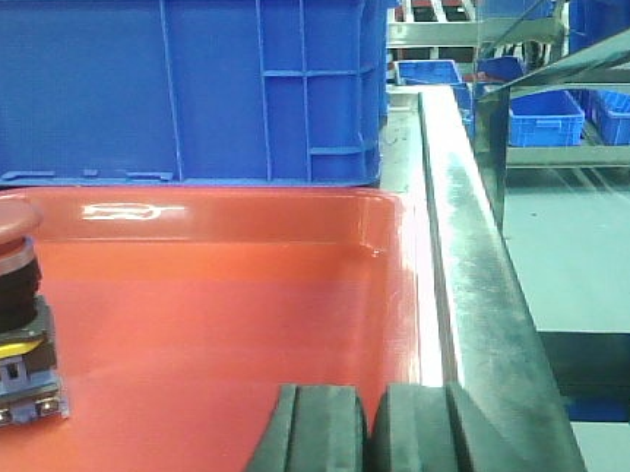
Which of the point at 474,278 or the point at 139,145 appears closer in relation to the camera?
the point at 474,278

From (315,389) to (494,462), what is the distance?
0.032m

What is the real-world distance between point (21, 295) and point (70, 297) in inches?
4.66

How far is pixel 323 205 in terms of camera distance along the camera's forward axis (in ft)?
1.371

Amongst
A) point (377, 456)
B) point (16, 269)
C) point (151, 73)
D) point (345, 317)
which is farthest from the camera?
point (151, 73)

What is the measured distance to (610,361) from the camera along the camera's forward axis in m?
0.909

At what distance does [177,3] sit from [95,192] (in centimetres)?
14.1

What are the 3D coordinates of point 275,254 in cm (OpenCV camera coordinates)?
(-2.2, 1.1, 41.0)

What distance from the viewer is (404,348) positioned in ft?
0.889

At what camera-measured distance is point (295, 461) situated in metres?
0.090

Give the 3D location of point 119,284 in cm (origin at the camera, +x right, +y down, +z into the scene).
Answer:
(-10.1, 2.5, 38.5)

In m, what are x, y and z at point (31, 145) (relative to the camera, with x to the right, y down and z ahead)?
(-0.201, -0.065, 0.537)

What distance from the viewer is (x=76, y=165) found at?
1.765 feet

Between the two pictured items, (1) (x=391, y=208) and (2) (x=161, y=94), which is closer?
(1) (x=391, y=208)

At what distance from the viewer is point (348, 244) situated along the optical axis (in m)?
0.414

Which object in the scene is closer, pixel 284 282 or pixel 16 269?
pixel 16 269

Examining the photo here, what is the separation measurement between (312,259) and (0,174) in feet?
0.896

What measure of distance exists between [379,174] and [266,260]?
154 millimetres

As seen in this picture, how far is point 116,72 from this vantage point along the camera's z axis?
20.01 inches

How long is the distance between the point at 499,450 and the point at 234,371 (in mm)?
224

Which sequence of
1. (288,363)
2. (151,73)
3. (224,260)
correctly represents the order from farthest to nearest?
(151,73) → (224,260) → (288,363)

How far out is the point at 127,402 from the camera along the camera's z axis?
0.938ft

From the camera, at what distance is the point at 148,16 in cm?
49.1
